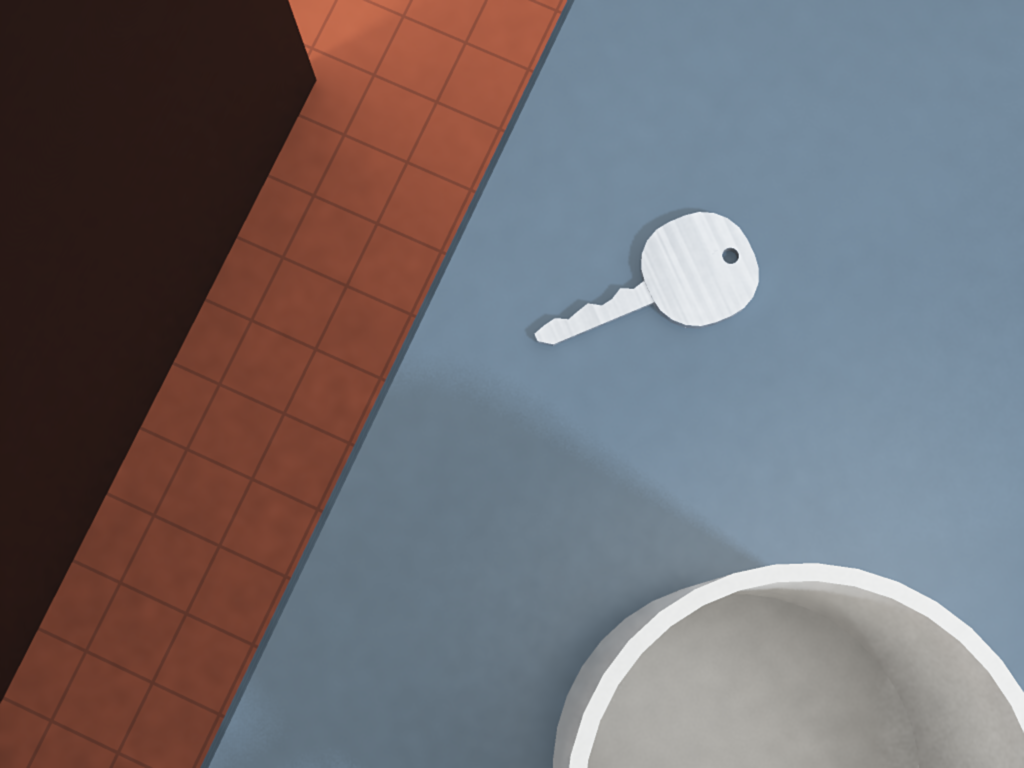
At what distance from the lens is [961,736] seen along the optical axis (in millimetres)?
271

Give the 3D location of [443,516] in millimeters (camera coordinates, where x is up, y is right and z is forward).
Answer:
(-30, -16, 318)

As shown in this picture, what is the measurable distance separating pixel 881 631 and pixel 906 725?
0.038 m

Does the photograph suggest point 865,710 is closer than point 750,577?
No

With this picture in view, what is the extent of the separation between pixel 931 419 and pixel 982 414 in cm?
1.2

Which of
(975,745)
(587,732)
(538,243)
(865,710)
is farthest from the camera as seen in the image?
(538,243)

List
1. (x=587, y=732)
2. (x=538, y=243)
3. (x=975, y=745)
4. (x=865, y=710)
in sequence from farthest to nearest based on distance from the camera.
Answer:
(x=538, y=243) > (x=865, y=710) > (x=975, y=745) > (x=587, y=732)

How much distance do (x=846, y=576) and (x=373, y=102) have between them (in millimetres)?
911

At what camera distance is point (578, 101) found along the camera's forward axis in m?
0.336

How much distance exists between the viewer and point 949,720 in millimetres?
276

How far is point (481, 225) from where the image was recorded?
331 mm

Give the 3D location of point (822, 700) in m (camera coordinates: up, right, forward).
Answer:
(-0.070, 0.068, 0.307)

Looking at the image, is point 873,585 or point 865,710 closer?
point 873,585

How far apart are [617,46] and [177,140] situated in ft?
1.956

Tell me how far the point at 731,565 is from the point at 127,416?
77.2cm

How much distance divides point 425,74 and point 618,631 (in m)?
0.871

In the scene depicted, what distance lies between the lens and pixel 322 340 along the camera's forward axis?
1064 mm

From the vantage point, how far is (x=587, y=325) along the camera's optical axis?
0.324m

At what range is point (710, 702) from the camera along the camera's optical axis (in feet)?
1.007

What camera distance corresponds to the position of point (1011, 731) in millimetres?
242

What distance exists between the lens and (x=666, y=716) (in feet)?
1.005

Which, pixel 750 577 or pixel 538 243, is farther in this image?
pixel 538 243

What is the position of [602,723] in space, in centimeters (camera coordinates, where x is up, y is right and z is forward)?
(-7.5, 2.0, 30.6)
